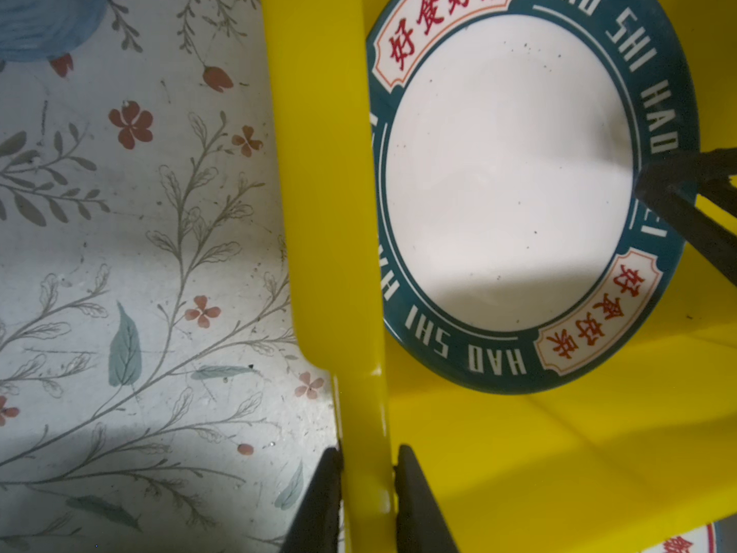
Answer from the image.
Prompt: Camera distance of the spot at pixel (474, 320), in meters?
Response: Its depth is about 0.180 m.

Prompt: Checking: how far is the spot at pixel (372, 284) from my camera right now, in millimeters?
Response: Approximately 78 mm.

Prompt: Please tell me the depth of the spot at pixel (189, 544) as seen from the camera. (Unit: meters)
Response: I'd say 0.174 m.

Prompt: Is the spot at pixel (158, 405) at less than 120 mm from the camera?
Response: No.

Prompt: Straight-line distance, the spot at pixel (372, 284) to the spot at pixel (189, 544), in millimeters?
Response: I'd say 180 mm.

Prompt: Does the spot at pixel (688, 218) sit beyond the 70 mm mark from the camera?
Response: Yes.

